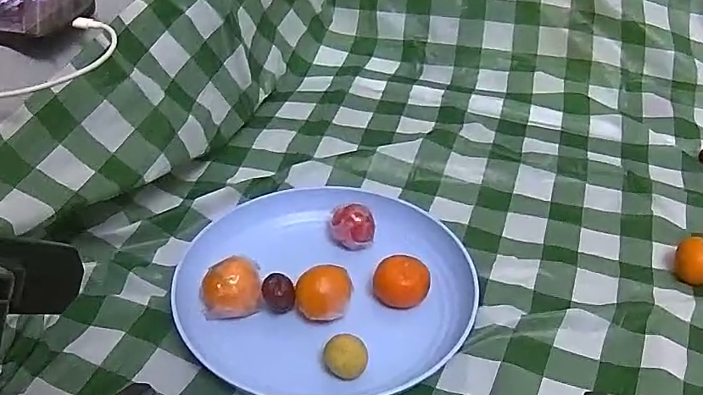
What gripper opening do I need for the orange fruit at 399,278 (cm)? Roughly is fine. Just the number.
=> 4
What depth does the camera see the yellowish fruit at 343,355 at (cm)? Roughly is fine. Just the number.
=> 37
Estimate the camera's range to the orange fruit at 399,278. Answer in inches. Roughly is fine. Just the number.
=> 16
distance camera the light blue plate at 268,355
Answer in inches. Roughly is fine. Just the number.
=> 15
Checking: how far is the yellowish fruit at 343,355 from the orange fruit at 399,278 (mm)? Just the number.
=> 72
